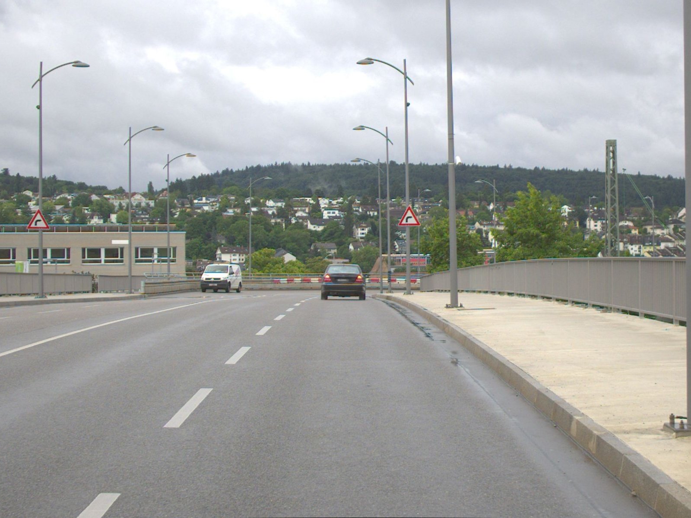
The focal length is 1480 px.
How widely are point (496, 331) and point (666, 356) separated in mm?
4956

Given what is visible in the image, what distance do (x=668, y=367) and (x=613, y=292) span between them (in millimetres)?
11899

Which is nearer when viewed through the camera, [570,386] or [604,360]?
[570,386]

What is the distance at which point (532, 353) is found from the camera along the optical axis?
691 inches

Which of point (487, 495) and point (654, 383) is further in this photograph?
point (654, 383)

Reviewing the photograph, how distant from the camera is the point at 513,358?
1710 cm

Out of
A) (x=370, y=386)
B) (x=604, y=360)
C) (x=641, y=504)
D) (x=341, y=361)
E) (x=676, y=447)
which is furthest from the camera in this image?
(x=341, y=361)

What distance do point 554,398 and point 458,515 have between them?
4598 millimetres

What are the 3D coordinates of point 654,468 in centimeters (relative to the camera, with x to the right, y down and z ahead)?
(191, 129, 915)

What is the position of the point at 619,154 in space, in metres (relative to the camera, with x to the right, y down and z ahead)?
(13.20, -4.99, 71.01)

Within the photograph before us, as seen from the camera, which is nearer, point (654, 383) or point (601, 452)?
point (601, 452)

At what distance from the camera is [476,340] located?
2113 cm

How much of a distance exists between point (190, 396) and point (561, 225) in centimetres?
6492

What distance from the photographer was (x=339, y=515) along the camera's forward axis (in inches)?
335

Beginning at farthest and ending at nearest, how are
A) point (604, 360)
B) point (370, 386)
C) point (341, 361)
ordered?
1. point (341, 361)
2. point (604, 360)
3. point (370, 386)

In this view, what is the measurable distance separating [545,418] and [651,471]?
12.9 feet

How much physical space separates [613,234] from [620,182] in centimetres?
741

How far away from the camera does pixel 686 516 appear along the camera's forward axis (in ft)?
25.4

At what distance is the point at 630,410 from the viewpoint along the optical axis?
39.5 ft

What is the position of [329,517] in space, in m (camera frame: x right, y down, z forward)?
(-0.09, 1.47, 8.47)

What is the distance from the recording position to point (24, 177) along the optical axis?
53780 millimetres

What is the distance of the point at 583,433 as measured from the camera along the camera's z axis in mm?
10939

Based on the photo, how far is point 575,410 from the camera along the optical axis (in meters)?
12.2
